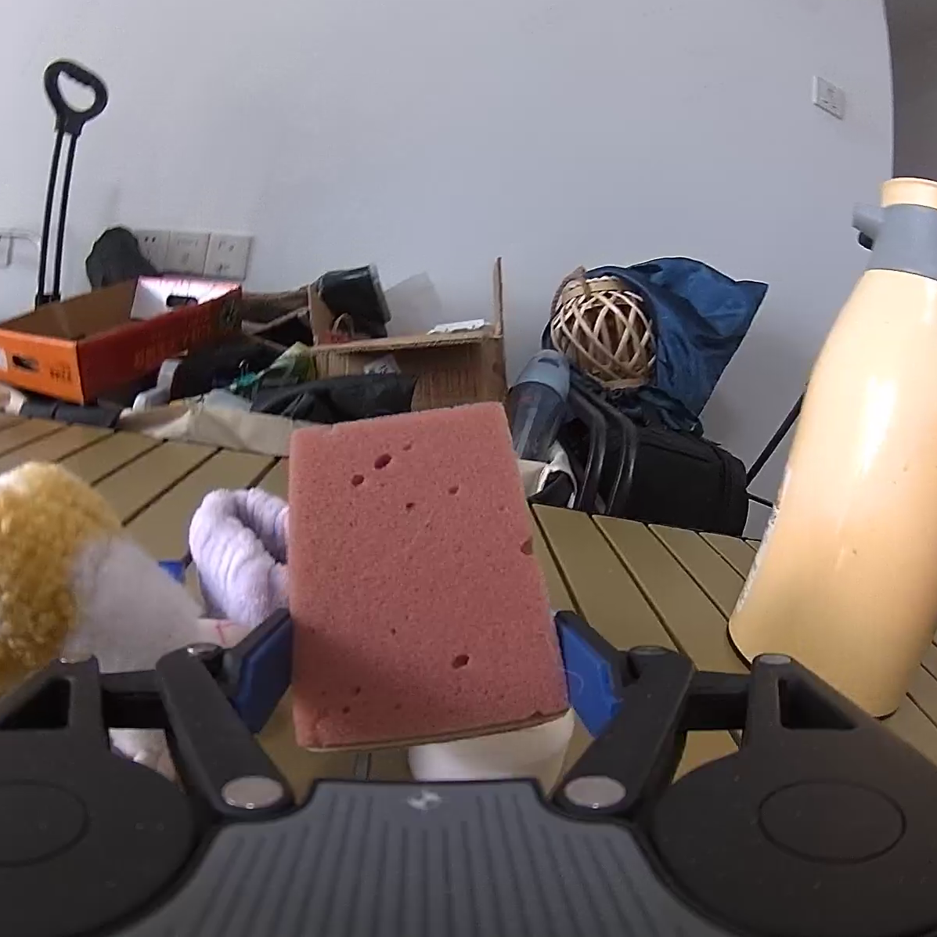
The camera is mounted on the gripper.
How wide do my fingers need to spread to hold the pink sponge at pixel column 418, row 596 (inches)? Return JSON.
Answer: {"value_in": 2.4}
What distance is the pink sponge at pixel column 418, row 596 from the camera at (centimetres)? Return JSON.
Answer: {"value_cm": 13.8}
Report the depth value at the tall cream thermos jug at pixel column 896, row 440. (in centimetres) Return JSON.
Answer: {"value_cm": 22.9}
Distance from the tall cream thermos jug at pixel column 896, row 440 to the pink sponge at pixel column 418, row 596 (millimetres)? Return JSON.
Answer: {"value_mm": 266}
